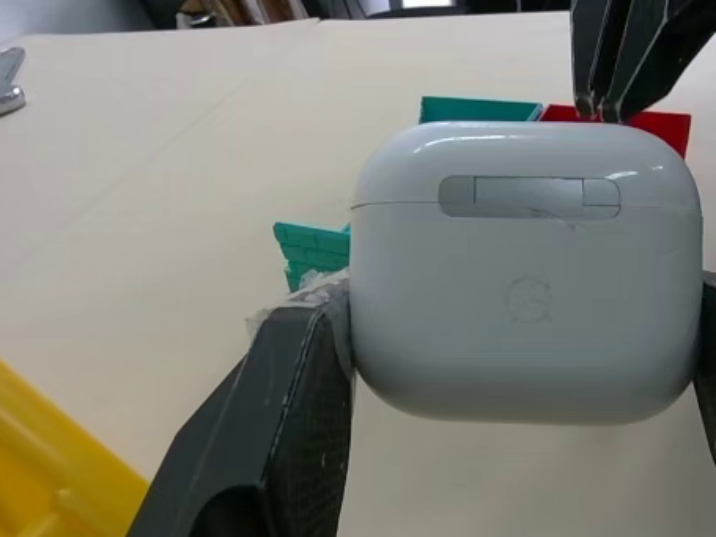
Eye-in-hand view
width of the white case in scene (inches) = 2.0
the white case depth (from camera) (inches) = 3.5
